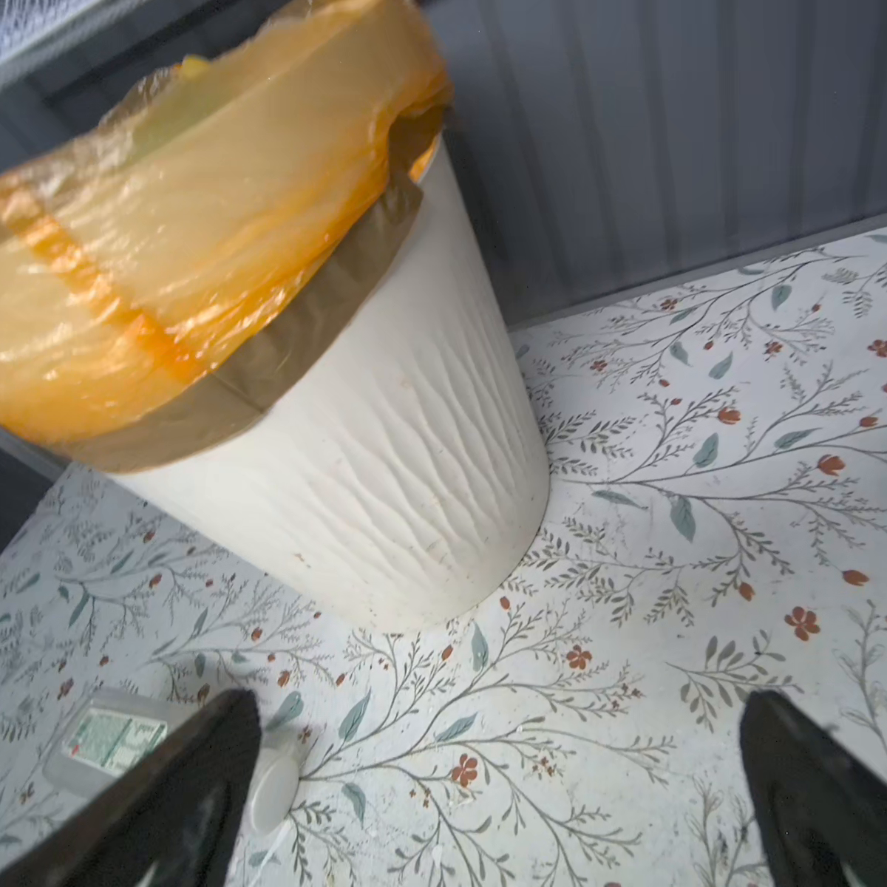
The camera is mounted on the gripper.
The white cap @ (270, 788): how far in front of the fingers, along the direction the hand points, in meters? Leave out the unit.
0.116
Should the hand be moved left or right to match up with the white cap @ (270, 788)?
left
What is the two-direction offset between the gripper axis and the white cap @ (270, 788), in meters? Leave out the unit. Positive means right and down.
-0.135, 0.225
